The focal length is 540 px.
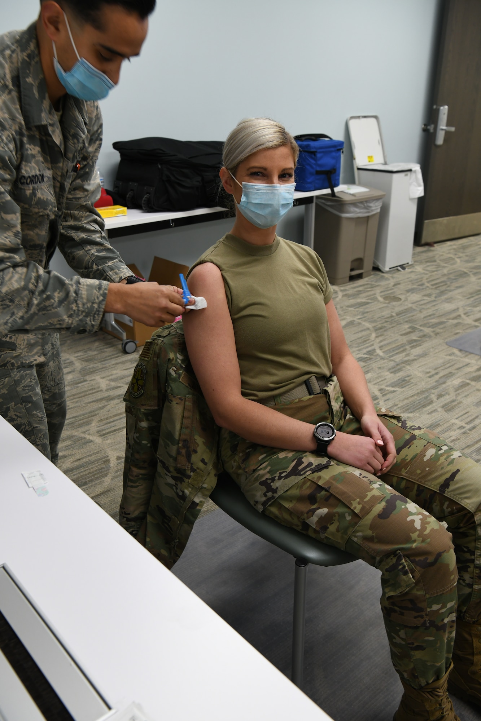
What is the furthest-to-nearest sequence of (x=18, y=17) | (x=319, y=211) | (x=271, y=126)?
(x=319, y=211) → (x=18, y=17) → (x=271, y=126)

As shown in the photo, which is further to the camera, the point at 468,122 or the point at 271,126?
the point at 468,122

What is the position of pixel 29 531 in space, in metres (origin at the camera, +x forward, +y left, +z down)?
(0.76, 0.30, 0.24)

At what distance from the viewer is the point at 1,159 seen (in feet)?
3.27

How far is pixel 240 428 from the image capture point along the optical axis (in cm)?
116

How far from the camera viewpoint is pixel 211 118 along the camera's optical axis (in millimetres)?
3764

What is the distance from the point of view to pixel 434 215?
5418mm

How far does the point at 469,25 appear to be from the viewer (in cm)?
488

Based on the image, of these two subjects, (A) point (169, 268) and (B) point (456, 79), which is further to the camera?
(B) point (456, 79)

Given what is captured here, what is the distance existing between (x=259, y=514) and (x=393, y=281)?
3.61m

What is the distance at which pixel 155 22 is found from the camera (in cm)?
325

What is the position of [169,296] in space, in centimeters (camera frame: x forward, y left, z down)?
(106, 14, -13)

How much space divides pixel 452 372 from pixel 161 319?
2.20 m

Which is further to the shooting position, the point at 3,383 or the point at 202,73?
the point at 202,73

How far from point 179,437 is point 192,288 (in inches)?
13.1

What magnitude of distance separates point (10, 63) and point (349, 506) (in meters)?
1.07

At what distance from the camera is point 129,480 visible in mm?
1265

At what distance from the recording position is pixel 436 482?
1174mm

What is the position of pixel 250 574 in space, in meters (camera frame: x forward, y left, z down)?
(1.60, -0.03, 0.64)

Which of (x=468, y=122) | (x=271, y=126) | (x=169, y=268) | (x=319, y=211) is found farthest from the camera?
(x=468, y=122)

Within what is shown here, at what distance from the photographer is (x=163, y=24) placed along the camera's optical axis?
10.8ft

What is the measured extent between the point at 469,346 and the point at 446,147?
299 cm

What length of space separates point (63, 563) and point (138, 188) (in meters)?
2.82
